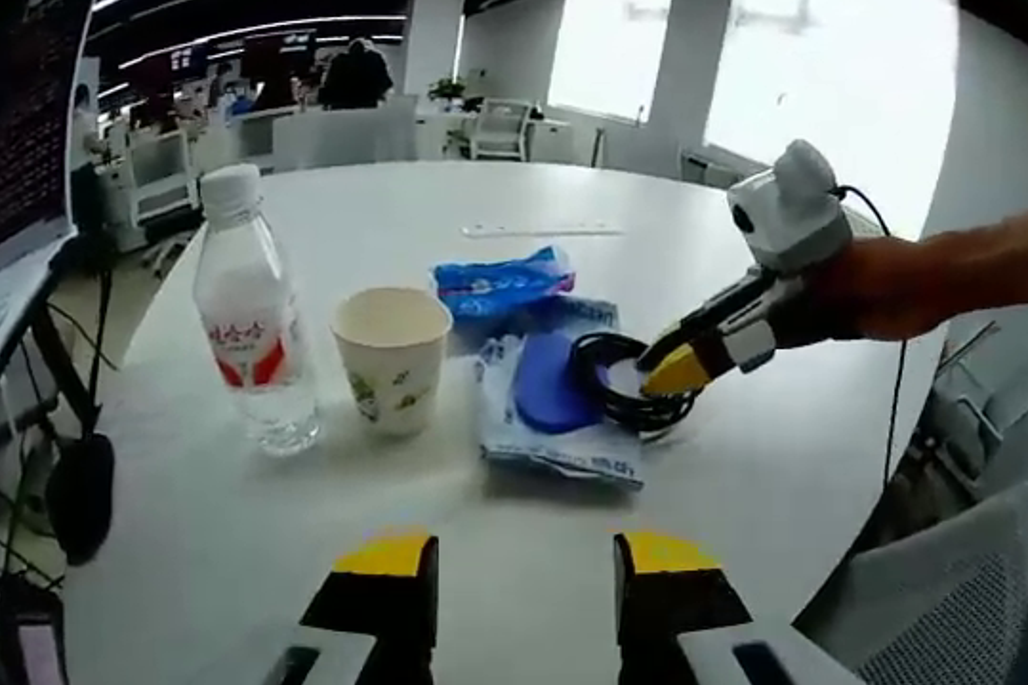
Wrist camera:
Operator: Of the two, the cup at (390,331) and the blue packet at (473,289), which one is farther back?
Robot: The blue packet, I'd say.
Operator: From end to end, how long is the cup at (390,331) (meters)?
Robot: It's 0.094 meters long.
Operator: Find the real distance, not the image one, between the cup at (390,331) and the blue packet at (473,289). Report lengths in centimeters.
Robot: Estimated: 12.8 centimeters.
